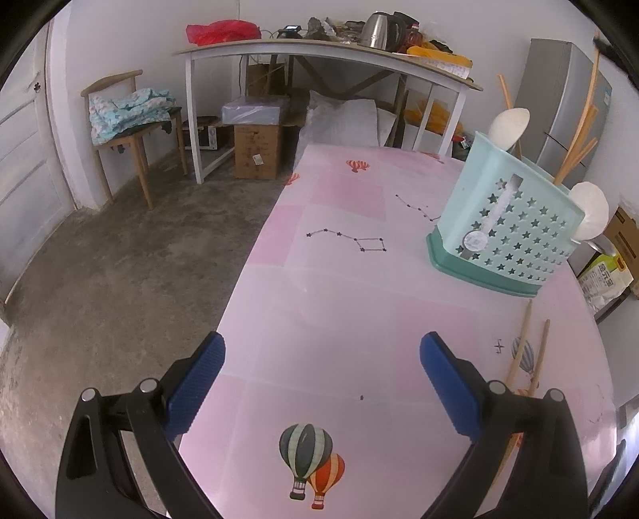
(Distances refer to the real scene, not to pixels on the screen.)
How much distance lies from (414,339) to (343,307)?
6.5 cm

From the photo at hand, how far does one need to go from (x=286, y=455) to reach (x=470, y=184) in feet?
0.829

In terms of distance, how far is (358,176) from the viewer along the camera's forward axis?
13.85 inches

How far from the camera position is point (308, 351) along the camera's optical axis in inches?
6.59

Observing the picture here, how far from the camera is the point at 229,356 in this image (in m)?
0.156

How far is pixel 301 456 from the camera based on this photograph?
0.363 ft

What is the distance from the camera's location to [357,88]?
135.5cm

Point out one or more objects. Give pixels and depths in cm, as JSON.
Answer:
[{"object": "mint utensil basket", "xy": [507, 236], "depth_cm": 18.4}, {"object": "pink table", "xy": [328, 280], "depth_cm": 21.2}]

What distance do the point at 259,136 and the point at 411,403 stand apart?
3.928ft

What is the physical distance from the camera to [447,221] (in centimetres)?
22.8

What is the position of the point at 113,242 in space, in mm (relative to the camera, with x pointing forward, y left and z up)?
(789, 902, 114)

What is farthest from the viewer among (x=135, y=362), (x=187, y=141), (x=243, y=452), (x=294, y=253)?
(x=187, y=141)

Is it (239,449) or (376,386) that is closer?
(239,449)

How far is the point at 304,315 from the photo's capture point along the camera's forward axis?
18.6cm

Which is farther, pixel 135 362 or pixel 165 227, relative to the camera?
pixel 165 227

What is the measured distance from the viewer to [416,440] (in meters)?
0.130

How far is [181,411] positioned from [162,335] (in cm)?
70.3

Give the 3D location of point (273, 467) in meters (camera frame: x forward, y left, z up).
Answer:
(0.111, 0.028, -0.121)
